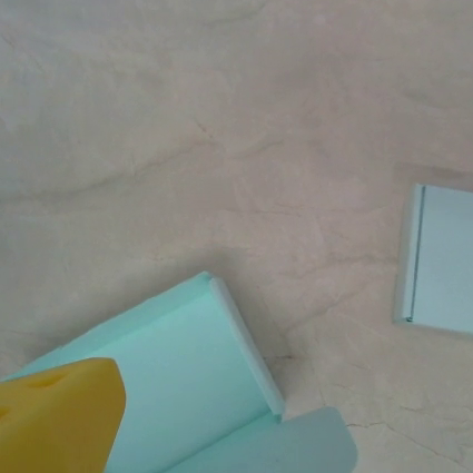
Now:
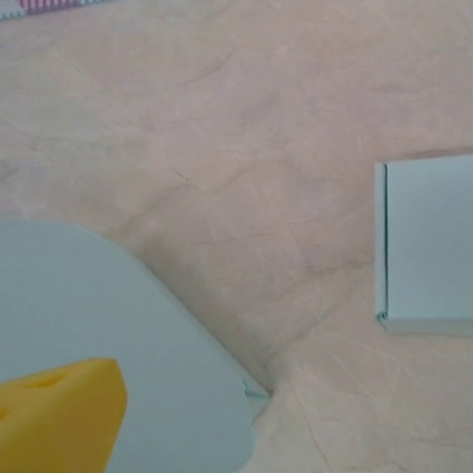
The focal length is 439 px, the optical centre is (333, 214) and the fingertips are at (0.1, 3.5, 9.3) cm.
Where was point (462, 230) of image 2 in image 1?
out of view
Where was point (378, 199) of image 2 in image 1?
[415, 219]
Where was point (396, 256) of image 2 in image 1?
[424, 272]
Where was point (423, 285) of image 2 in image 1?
[442, 300]
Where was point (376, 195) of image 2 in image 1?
[413, 214]
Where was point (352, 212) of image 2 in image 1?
[373, 210]
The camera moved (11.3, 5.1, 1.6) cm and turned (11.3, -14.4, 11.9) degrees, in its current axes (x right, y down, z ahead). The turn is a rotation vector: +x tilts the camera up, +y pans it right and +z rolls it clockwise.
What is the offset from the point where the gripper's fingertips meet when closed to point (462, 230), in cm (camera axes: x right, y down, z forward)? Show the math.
Same point in image 1: out of view, so can't triangulate
Estimated depth ≈ 25.0 cm
Right of the camera = (x - centre x) * depth / focal length = (462 - 333) * 25.0 / 439 = 7.3 cm
Down from the camera = (y - centre y) * depth / focal length = (230 - 214) * 25.0 / 439 = 0.9 cm
Offset = (right, down, depth) - fingertips = (7.3, 0.9, 25.0) - (0.1, 3.5, 9.3) = (7.2, -2.6, 15.7) cm
Between the fingers? no
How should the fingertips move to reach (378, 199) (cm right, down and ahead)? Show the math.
Same point in image 1: (415, 219)
Lens distortion: small
Corrected for the turn = (415, 219) rotated by (-11.3, 14.4, -11.9) degrees = (549, 280)
Shift in x = 549 - 378 = 171 px
Pixels from centre = 549 - 333 = 216 px
Depth = (focal length * move right - pixels from centre * move ahead) / shift = (439 * 11.3 - 216 * 1.6) / 171 = (4960.7 - 345.6) / 171 = 4615.1 / 171 = 27.0 cm
Right of the camera = (x - centre x) * depth / focal length = (378 - 333) * 27.0 / 439 = 2.8 cm
Down from the camera = (y - centre y) * depth / focal length = (199 - 214) * 27.0 / 439 = -0.9 cm
Offset = (right, down, depth) - fingertips = (2.8, -0.9, 27.0) - (0.1, 3.5, 9.3) = (2.7, -4.4, 17.7) cm
Between the fingers? no
